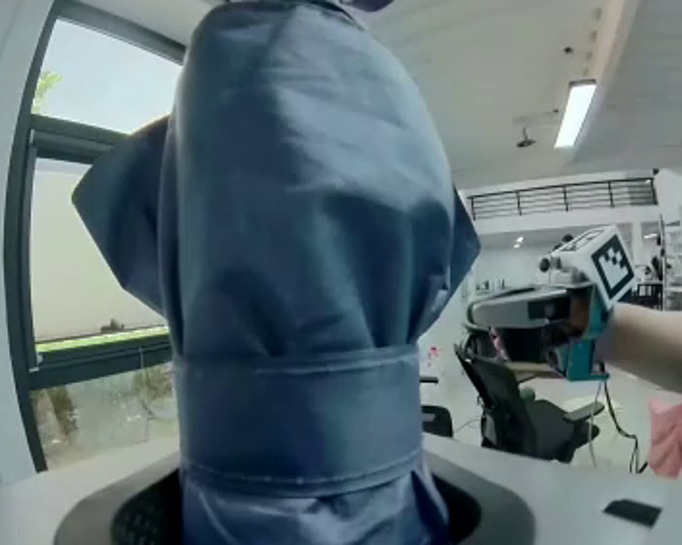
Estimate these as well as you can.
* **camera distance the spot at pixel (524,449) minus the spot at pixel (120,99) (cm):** 28
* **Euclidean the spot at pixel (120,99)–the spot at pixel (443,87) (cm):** 245
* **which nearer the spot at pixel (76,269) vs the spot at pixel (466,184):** spot at pixel (76,269)
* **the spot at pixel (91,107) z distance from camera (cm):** 86
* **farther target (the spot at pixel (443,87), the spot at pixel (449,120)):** spot at pixel (449,120)
